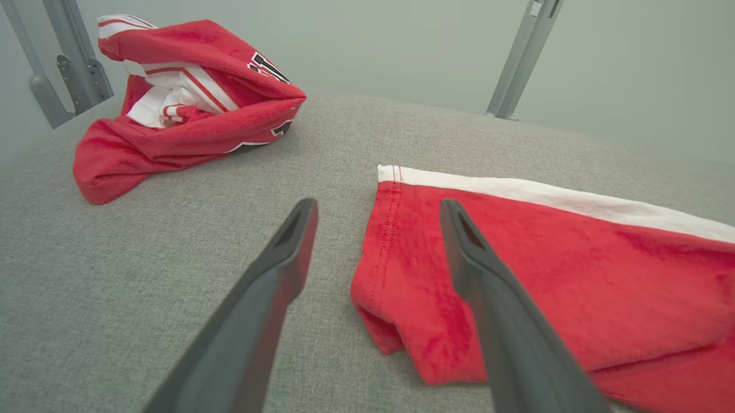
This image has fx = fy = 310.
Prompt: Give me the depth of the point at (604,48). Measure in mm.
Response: 602 millimeters

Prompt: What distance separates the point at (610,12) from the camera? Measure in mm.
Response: 558 millimeters

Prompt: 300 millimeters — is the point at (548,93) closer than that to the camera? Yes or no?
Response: No

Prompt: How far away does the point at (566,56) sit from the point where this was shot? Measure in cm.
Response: 61.7 centimeters

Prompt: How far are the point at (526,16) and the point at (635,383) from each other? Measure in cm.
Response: 65.2 centimeters

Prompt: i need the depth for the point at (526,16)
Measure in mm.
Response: 570 millimeters

